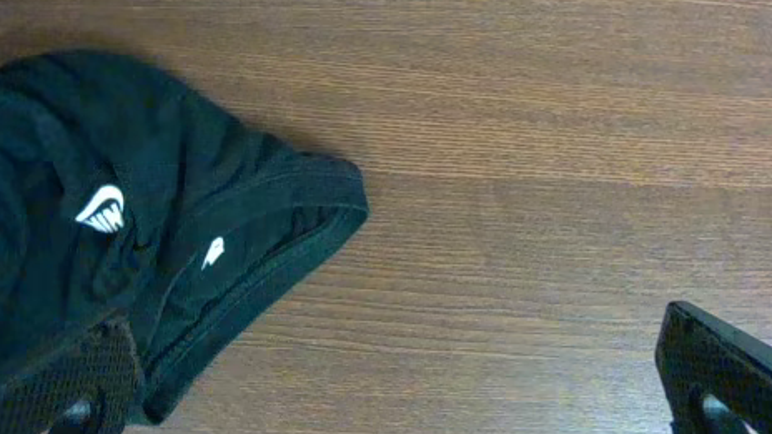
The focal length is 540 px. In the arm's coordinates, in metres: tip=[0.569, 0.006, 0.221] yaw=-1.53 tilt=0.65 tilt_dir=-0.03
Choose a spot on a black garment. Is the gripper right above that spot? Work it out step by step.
Black garment: at (84, 197)
Where the gripper would land: (376, 274)
Gap right in the picture ≈ -0.156 m
Gap up in the picture ≈ 0.040 m
Picture right, in the arm's axes = (cos(yaw), sin(yaw)) = (cos(-1.53), sin(-1.53)) = (0.041, -0.999)
Picture up, in the arm's axes = (-sin(yaw), cos(yaw)) = (0.999, 0.041)
Move = gap right × picture right + gap up × picture up = -0.156 × (0.041, -0.999) + 0.040 × (0.999, 0.041) = (0.034, 0.157) m
Target = tip + move = (0.569, 0.006) + (0.034, 0.157) = (0.603, 0.163) m
Distance to move = √(0.034² + 0.157²) = 0.161 m
Lined up (within 0.02 m)? 0.161 ≥ 0.02, so no
